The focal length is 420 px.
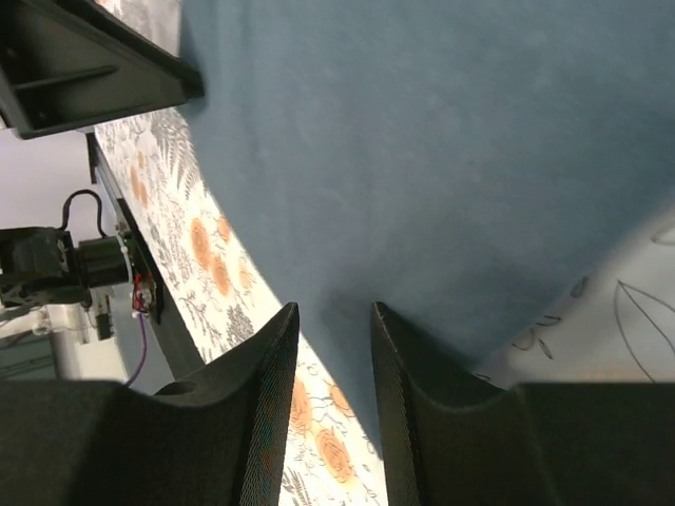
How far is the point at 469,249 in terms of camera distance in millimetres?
111

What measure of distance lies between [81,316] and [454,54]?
1.588 meters

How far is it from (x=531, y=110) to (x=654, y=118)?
0.077ft

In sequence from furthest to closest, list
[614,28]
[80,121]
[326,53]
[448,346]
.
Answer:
[80,121], [326,53], [448,346], [614,28]

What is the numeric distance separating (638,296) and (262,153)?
0.159 metres

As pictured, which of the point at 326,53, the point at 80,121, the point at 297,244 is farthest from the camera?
the point at 80,121

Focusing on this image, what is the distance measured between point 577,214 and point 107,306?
3.775ft

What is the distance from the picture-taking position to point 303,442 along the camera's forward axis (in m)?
0.233

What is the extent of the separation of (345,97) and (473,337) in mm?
88

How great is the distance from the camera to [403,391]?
7.9 centimetres

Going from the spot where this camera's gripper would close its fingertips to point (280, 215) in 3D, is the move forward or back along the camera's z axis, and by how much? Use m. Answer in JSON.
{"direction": "forward", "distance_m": 0.043}

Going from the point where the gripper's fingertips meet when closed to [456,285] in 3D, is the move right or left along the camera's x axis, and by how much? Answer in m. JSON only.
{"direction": "right", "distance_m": 0.035}

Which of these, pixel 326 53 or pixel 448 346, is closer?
pixel 448 346

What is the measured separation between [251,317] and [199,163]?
0.355 ft

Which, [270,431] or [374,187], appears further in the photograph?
[374,187]

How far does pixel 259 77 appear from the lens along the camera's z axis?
18.3 cm

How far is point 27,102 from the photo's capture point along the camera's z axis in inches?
8.16

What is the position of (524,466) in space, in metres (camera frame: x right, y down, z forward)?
(0.015, 0.017, 0.034)

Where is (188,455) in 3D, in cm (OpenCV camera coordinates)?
(-1.8, 2.4, 5.1)

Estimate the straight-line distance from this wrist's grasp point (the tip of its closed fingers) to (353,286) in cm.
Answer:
1.3

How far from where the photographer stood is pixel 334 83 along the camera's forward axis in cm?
14.3

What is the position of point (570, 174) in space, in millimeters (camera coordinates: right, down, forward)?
(49, -18, 87)

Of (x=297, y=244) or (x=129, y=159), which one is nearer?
(x=297, y=244)

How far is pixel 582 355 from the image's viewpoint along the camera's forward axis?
0.092 m

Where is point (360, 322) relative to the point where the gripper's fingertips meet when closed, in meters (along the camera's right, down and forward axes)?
(0.010, 0.005, 0.009)

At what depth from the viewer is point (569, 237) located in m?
0.090

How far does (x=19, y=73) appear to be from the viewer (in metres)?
0.204
